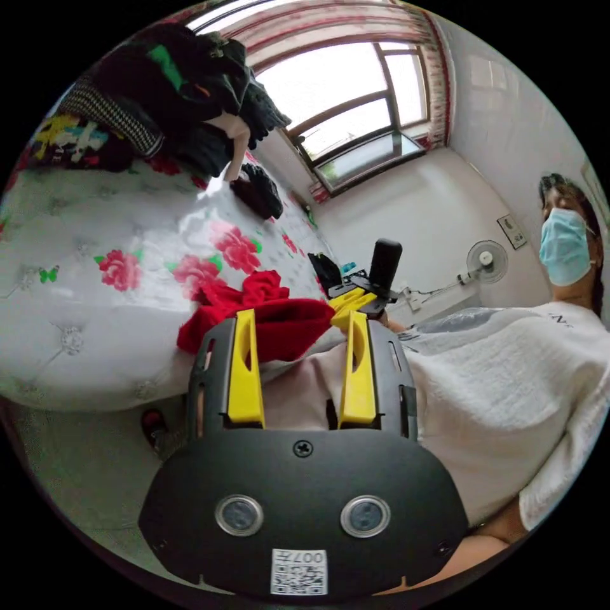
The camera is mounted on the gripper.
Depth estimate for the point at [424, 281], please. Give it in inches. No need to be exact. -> Approximately 87 in
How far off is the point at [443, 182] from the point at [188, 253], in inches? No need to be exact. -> Approximately 142 in
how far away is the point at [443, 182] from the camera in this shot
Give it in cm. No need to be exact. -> Approximately 200 cm
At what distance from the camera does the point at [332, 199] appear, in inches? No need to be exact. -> Approximately 110 in
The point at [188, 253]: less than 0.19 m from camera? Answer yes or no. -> No
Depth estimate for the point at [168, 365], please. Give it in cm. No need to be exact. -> Approximately 27 cm
